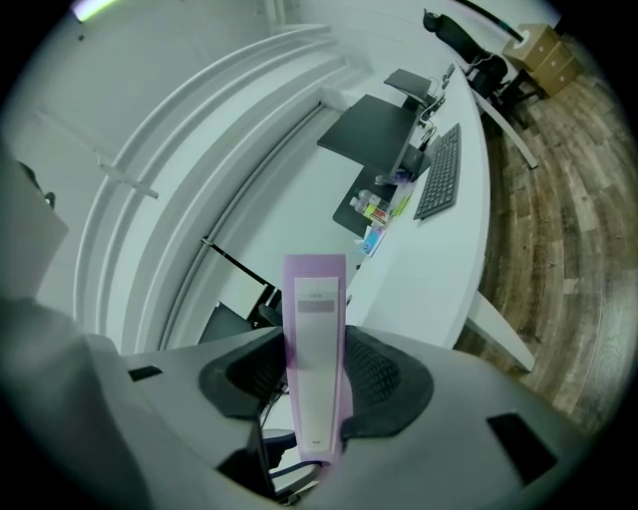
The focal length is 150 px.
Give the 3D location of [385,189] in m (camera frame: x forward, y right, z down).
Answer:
(0.770, 0.380, -0.356)

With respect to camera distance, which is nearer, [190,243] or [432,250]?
[432,250]

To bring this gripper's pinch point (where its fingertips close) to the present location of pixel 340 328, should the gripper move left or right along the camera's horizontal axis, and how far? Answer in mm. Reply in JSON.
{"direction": "right", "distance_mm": 22}

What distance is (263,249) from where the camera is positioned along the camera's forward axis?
101.5 cm

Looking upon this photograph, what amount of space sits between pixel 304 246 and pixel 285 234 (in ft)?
0.519

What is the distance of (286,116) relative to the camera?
0.989m

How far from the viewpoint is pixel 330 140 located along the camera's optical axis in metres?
0.508

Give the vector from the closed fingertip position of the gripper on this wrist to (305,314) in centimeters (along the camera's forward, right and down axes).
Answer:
(-1.0, -0.1, -1.2)

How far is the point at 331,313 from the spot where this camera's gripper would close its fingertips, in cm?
2.3

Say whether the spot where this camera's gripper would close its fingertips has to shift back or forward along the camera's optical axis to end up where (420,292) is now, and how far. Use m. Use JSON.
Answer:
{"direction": "forward", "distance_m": 0.138}

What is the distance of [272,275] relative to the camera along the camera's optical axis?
0.993 meters

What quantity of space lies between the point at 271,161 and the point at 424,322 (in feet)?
4.495

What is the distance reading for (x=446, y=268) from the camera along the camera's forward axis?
0.209 m

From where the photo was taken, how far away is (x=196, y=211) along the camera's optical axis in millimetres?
832

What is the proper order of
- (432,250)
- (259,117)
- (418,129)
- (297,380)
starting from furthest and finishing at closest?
1. (259,117)
2. (418,129)
3. (432,250)
4. (297,380)

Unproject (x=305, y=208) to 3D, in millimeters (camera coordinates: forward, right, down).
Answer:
(1054, -88, -318)

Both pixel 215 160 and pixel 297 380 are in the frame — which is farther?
pixel 215 160

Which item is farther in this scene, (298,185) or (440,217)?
(298,185)

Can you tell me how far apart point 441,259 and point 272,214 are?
3.370 ft

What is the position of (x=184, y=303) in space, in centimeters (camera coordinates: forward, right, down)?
(94.5, -106.8, 40.6)

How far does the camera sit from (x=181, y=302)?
3.093ft

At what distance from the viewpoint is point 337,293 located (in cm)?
9.8

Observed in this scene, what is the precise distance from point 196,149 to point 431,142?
1.452 meters

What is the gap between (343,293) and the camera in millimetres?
99

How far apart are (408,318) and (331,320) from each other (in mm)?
222

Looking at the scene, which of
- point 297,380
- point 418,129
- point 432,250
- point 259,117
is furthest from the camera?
point 259,117

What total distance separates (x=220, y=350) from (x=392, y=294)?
36.0 centimetres
